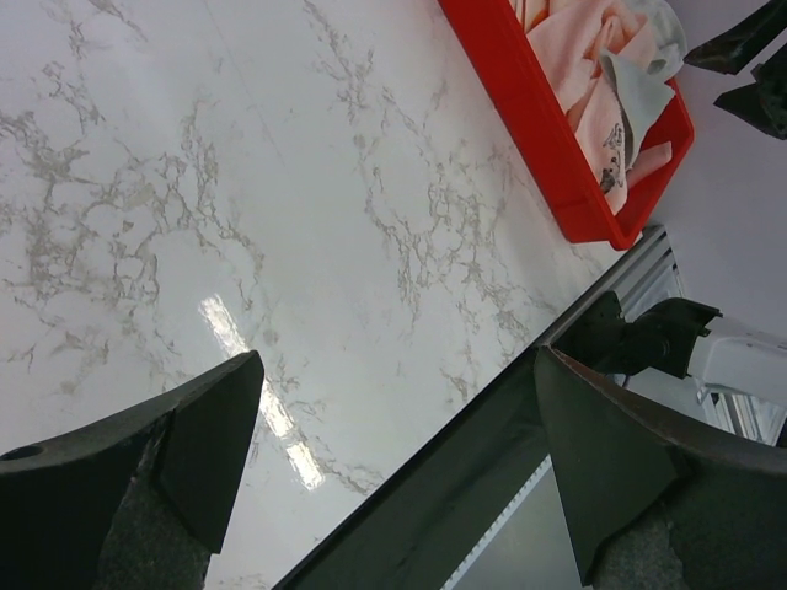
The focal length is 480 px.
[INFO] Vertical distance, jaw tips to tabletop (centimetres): 24
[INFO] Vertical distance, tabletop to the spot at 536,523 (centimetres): 0
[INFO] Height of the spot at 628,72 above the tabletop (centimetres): 11
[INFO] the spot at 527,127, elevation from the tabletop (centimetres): 3
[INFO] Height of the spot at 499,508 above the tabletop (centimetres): 0
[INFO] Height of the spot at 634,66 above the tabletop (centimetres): 11
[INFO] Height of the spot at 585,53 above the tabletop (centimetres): 9
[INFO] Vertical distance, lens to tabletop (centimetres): 36
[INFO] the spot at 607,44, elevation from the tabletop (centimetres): 10
